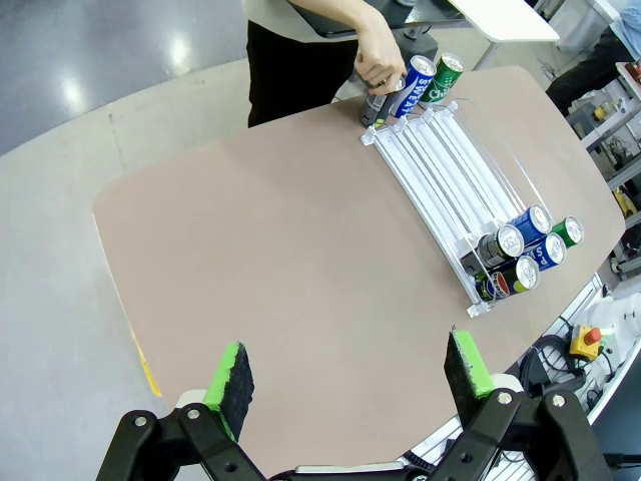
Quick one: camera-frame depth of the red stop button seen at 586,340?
Roughly 0.711 m from the viewpoint.
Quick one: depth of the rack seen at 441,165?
Roughly 0.666 m from the viewpoint.
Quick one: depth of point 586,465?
Roughly 0.061 m from the viewpoint.
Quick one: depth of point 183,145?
Roughly 1.520 m from the viewpoint.
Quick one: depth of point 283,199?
Roughly 0.579 m from the viewpoint.
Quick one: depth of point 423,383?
Roughly 0.531 m from the viewpoint.
